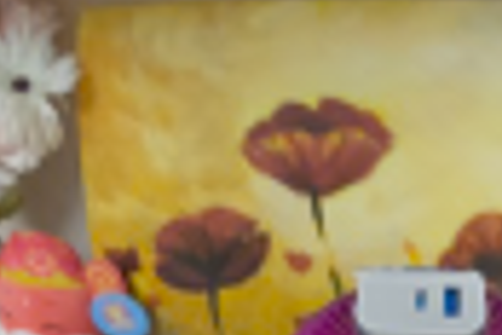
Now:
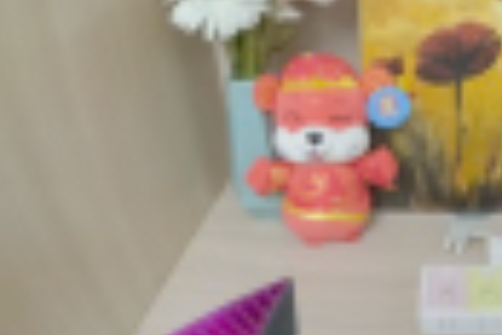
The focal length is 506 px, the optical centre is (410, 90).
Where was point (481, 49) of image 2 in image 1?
[240, 247]
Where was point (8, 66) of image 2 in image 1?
out of view
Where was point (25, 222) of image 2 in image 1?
out of view
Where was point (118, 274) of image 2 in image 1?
out of view
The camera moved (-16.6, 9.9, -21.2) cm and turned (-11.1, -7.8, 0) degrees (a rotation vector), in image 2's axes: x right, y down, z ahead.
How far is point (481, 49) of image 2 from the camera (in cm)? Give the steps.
In image 1: (240, 247)
Lens distortion: too large to triangulate
Estimated depth ≈ 60.7 cm
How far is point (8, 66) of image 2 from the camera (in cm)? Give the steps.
In image 1: out of view, so can't triangulate
Estimated depth ≈ 32.2 cm
